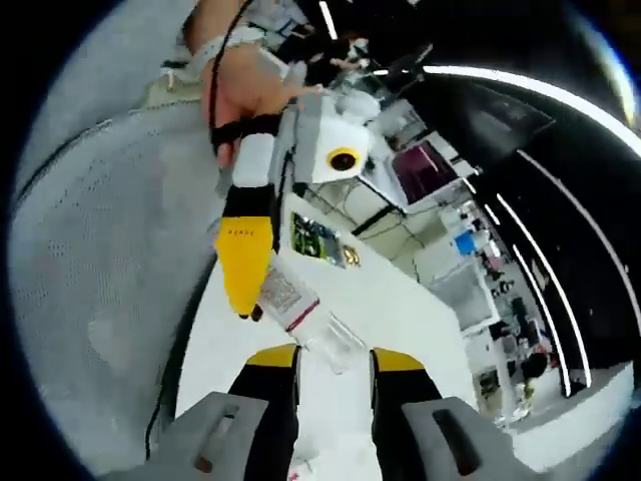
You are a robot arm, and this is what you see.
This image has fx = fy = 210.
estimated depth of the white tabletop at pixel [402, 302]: 641 millimeters.
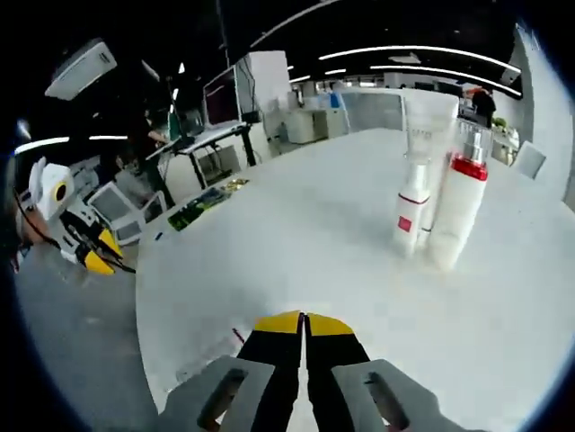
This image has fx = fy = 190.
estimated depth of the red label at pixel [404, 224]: 169 millimeters.
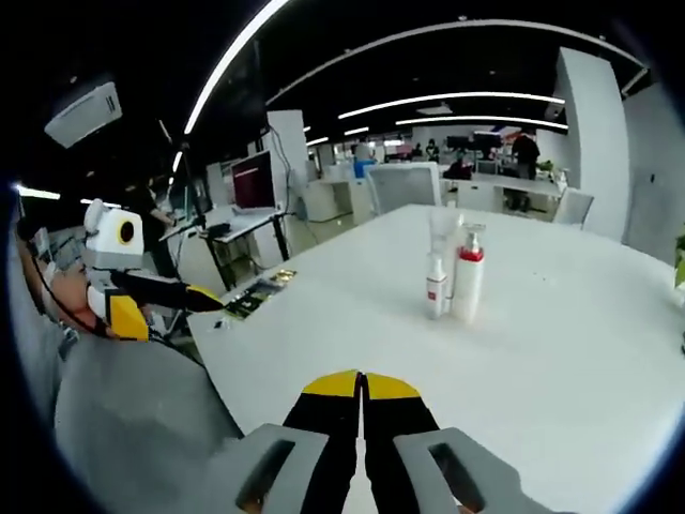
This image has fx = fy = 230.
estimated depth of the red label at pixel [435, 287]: 341 millimeters.
